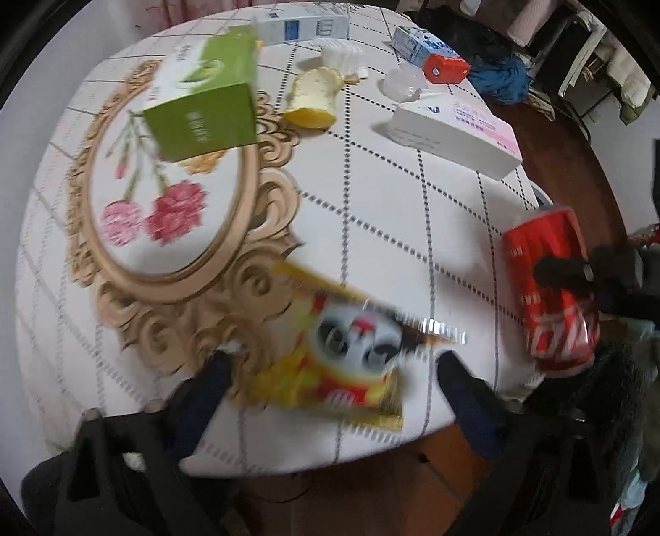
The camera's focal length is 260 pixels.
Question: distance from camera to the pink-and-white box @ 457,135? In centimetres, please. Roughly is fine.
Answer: 15 centimetres

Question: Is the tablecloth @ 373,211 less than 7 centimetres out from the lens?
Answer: no

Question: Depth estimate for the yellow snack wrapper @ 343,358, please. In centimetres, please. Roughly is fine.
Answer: 9 centimetres

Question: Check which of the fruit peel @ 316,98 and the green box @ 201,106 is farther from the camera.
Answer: the fruit peel

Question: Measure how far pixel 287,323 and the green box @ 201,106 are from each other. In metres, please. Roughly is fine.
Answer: 0.14 metres

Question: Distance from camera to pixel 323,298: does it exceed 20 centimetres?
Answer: no

